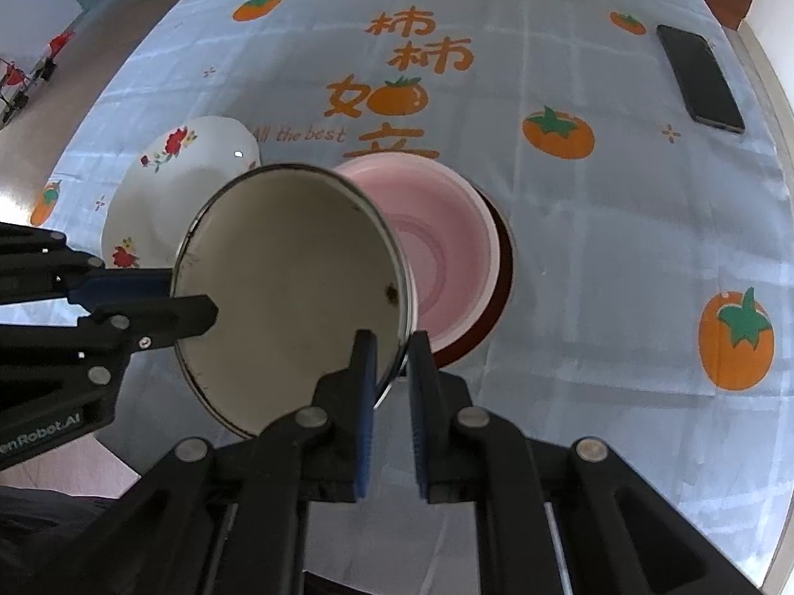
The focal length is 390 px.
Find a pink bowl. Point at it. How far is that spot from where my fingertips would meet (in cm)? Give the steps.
Where the fingertips would meet: at (390, 352), depth ~ 12.9 cm
Pink bowl: at (450, 249), depth ~ 24.3 cm
Forward = object depth - fingertip depth = 24.3 - 12.9 = 11.4 cm
Right of the fingertips ~ 3.8 cm
Down from the fingertips ~ -3.4 cm
Distance = sqrt(forward**2 + right**2 + down**2) = sqrt(11.4**2 + 3.8**2 + (-3.4)**2) = 12.5 cm
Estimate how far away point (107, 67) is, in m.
2.34
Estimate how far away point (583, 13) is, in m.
0.36
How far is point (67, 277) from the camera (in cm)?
11.6
